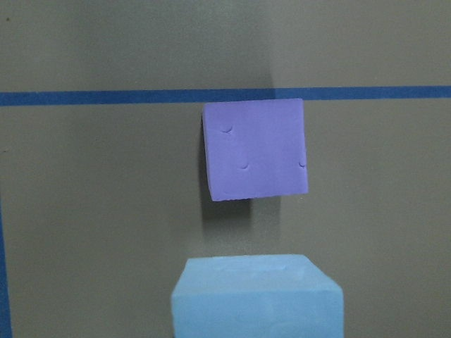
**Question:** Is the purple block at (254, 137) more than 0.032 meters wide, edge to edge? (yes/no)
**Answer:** Yes.

